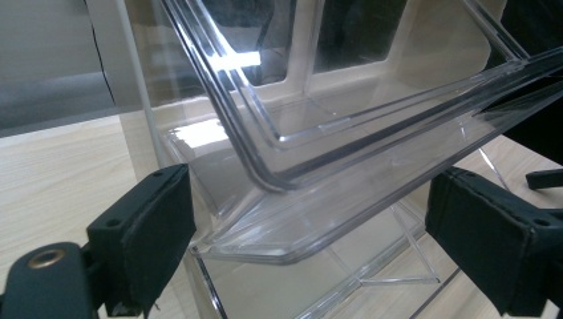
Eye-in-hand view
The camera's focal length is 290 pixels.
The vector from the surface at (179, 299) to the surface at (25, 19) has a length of 140 centimeters.
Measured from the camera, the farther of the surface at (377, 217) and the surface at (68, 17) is the surface at (68, 17).
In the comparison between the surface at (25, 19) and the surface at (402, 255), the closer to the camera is the surface at (402, 255).
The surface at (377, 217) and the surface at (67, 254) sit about 30 centimeters from each other.
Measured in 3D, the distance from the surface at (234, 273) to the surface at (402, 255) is 16 centimeters.
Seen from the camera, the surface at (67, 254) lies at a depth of 6 centimeters.
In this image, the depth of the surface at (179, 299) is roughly 22 centimeters.
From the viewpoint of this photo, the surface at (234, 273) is 25 centimeters away.
